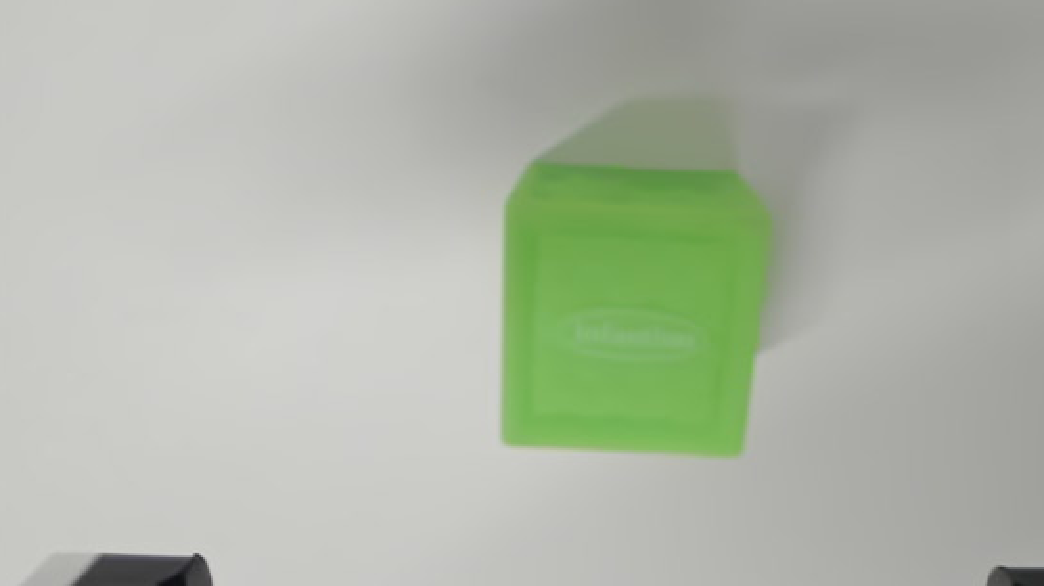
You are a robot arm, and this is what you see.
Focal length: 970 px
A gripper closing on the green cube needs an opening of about 5.1 cm.
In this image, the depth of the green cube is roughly 18.9 cm.
